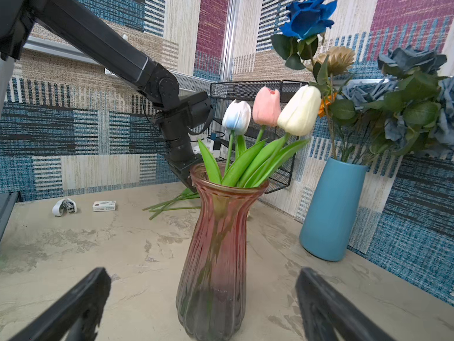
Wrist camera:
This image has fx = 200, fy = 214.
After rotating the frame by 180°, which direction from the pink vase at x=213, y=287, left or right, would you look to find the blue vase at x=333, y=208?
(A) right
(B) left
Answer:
B
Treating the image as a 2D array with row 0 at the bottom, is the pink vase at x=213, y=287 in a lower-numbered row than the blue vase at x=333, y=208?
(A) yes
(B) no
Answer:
A
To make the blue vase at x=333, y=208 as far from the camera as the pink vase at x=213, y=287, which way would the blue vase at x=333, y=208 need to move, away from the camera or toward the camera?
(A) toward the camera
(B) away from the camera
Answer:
A
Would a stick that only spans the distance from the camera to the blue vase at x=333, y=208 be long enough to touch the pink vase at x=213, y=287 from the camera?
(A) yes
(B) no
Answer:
A
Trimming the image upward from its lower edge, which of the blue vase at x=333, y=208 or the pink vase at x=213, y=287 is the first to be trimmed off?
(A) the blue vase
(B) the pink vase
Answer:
B
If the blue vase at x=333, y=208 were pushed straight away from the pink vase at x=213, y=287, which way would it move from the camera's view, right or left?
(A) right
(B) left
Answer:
A
